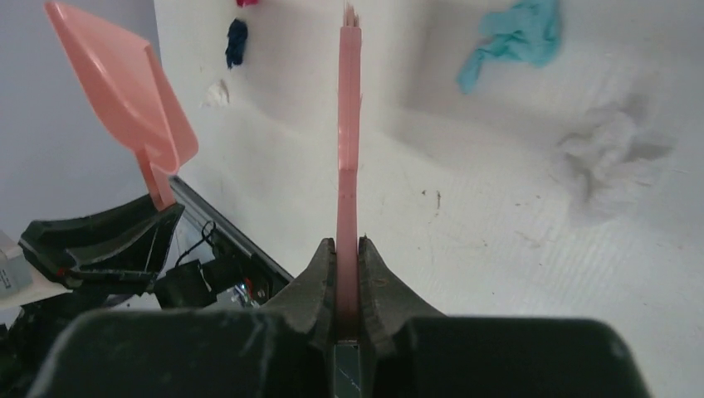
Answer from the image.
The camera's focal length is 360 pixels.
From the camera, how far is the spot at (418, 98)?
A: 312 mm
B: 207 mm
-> A
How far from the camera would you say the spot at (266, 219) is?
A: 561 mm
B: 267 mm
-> A
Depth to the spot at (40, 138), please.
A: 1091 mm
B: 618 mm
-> B
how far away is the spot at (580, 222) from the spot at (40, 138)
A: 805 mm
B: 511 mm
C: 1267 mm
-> A
